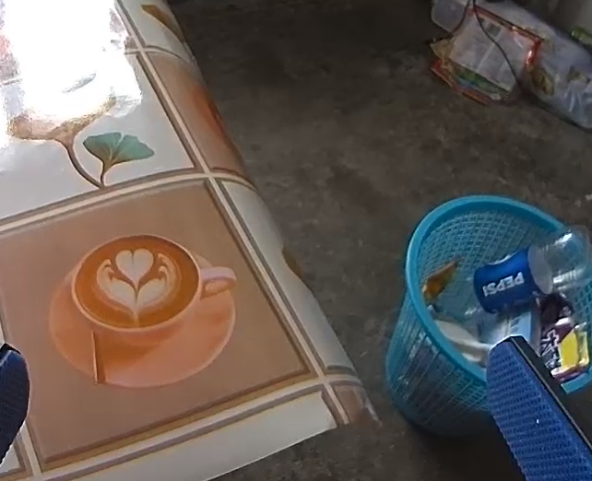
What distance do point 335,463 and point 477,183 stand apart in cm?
54.4

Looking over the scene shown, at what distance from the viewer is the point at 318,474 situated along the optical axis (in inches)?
24.84

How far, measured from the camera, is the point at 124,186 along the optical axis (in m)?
0.220

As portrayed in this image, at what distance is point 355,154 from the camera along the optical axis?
3.127ft

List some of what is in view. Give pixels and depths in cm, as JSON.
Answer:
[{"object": "Pepsi bottle", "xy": [526, 275], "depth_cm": 62.9}, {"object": "blue basket", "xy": [439, 371], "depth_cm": 56.1}]

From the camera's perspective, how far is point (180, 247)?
0.208m

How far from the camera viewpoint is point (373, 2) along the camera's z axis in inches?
51.46

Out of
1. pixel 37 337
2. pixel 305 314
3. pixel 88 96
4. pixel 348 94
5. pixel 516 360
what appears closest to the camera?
pixel 516 360

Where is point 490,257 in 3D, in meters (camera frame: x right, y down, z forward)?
(0.241, 0.023, 0.683)

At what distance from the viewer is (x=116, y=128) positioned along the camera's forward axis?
9.48 inches

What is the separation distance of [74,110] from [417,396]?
0.512m

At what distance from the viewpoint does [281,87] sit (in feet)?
3.410

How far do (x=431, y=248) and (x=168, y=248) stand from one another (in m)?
0.478

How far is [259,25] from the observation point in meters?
1.166

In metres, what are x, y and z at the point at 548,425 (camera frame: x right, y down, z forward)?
(0.042, 0.031, 0.086)

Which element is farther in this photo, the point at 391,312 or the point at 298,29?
the point at 298,29

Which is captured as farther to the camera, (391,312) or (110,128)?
(391,312)

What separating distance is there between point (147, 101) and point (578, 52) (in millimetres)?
1204
